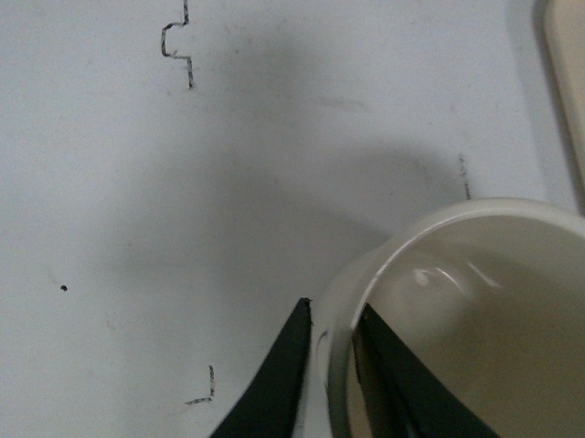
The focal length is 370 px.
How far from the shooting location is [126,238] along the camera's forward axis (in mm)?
172

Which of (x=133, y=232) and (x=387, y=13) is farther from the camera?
(x=387, y=13)

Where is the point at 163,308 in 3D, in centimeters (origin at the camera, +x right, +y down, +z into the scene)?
(-5.9, 3.9, 16.7)

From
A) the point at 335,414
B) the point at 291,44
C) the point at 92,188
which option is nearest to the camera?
the point at 335,414

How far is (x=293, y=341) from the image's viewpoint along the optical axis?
79 mm

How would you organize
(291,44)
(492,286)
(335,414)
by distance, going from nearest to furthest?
(335,414) → (492,286) → (291,44)

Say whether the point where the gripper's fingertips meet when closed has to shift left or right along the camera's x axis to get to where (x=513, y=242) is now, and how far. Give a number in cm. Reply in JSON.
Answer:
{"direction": "right", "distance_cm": 6.4}

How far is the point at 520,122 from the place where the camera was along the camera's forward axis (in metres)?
0.194

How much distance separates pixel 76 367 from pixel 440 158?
0.201 m

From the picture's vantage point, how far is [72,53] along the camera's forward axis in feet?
0.614

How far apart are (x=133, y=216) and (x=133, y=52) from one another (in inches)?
3.46

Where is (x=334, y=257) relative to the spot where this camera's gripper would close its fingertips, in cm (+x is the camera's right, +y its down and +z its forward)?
(1.1, -0.5, 7.5)

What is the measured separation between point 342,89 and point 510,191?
0.102 meters

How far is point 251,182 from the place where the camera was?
0.592ft

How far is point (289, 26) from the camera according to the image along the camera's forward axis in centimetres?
19.7

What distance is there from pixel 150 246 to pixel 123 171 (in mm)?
40

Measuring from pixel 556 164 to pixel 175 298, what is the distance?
0.206 m

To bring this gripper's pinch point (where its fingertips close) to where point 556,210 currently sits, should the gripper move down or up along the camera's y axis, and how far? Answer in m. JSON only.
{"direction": "up", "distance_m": 0.025}

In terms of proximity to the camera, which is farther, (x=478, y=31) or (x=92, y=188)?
(x=478, y=31)

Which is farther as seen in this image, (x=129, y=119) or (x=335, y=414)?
(x=129, y=119)

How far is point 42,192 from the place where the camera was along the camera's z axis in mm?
173

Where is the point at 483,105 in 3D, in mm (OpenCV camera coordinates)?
(103, -64, 195)

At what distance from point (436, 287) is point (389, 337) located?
9.4 centimetres

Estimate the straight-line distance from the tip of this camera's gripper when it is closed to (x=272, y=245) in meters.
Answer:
0.077

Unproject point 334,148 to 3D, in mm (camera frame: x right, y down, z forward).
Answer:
(21, -39, 186)

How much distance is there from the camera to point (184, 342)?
16.6cm

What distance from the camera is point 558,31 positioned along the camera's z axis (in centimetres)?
20.0
